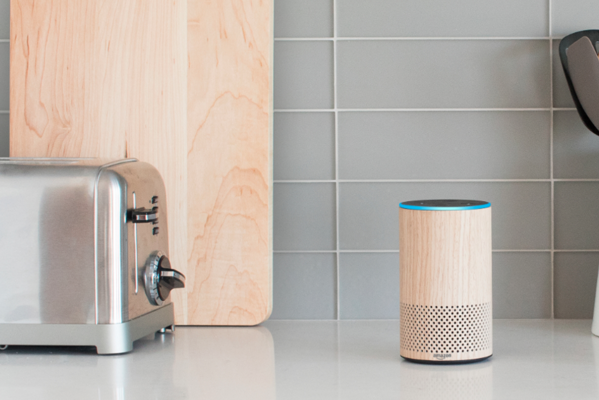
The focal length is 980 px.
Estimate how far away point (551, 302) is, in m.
1.15
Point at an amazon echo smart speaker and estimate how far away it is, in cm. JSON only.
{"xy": [445, 281], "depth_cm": 90.7}
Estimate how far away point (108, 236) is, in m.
0.95
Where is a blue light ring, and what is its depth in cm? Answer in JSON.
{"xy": [445, 208], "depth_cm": 90.2}
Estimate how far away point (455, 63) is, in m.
1.14
